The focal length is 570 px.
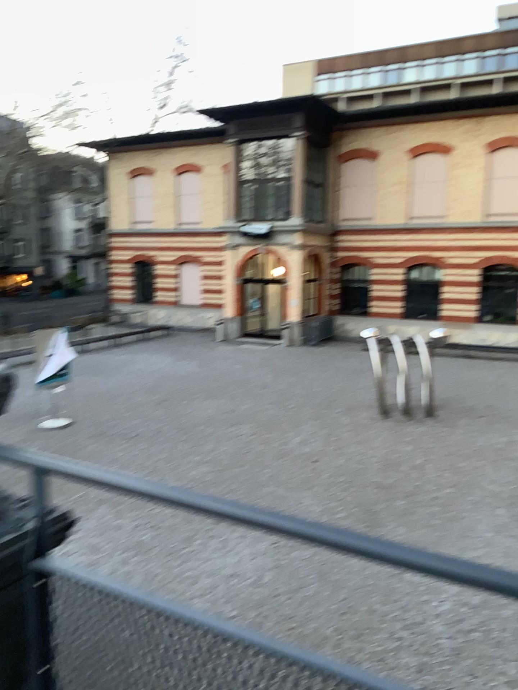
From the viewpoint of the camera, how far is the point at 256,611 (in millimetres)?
973

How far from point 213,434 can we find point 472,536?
0.56 meters

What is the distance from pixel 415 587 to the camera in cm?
80

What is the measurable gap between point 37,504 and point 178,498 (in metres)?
0.59

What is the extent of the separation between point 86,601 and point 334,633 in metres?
0.48

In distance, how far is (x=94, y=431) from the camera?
4.07 feet

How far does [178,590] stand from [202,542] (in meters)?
0.13

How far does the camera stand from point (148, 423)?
1.29 metres

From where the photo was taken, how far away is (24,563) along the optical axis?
1310mm

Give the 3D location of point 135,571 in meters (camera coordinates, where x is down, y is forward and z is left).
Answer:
(0.46, 1.12, 0.24)

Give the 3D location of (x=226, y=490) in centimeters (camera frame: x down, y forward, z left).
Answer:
(26, 96, 5)

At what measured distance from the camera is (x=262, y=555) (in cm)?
96

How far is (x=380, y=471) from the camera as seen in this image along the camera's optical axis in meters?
0.99

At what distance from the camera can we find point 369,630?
852 mm

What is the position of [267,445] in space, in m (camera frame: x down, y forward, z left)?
(0.21, 1.14, -0.02)

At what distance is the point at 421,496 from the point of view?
0.90 m

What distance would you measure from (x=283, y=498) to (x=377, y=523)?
16cm
